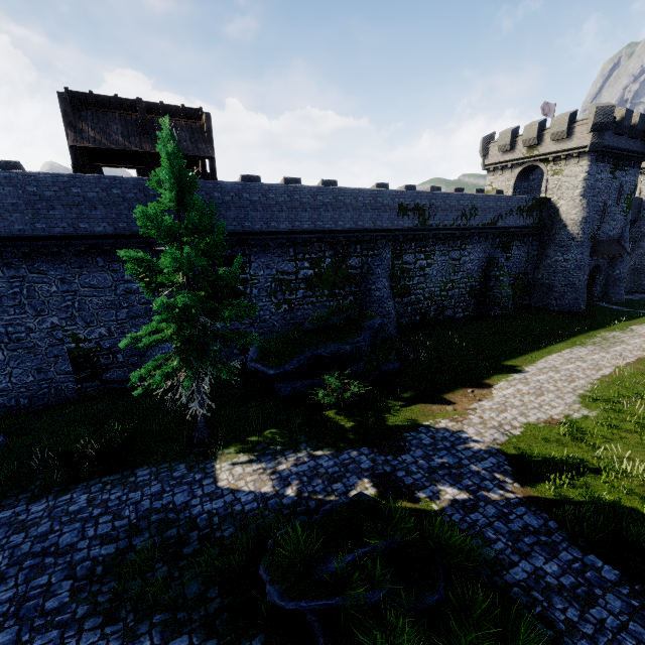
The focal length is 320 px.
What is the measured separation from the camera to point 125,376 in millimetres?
17375

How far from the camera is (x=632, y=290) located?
40344 mm

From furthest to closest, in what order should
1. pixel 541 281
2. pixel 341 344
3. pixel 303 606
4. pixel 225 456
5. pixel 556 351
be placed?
pixel 541 281, pixel 556 351, pixel 341 344, pixel 225 456, pixel 303 606

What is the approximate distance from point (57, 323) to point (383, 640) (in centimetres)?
1779

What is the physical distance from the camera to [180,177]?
991 cm

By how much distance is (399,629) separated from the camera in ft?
17.5

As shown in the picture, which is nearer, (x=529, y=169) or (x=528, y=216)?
(x=528, y=216)

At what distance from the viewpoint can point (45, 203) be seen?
1380 centimetres

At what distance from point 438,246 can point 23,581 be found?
2731 cm

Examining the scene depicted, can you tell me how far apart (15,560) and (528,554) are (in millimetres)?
12566

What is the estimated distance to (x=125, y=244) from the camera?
1592 cm

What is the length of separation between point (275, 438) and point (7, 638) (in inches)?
300

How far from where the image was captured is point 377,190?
839 inches

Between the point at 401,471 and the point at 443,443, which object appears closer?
the point at 401,471

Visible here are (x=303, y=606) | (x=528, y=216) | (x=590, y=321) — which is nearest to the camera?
(x=303, y=606)

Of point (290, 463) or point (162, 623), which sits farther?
point (290, 463)

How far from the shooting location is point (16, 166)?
1622 cm

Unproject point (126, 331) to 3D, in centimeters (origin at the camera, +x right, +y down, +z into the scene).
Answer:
(-1025, 45, 1686)

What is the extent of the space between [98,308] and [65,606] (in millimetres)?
12600

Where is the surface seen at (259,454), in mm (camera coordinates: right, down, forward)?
(-2252, 4703, 11531)

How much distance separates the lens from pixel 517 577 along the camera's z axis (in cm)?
716

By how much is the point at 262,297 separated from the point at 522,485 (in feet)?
50.8

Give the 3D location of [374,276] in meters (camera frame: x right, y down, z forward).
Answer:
(3.67, -3.24, 22.81)
